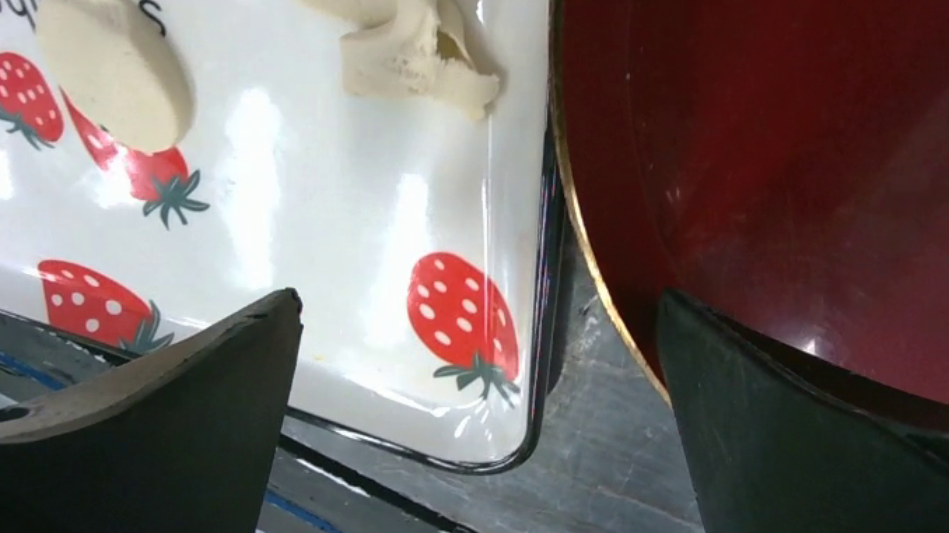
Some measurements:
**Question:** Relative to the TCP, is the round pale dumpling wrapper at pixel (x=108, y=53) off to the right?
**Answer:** No

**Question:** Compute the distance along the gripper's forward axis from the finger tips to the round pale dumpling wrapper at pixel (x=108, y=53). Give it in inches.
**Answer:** 2.8 inches

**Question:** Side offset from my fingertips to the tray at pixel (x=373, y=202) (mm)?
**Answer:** Left 32 millimeters

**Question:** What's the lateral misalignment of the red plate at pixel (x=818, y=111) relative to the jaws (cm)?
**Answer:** Right 7.2 centimeters

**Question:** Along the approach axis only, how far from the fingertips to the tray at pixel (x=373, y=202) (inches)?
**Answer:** 1.7 inches

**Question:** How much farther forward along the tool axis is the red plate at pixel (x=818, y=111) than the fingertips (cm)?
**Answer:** 1.9 centimeters

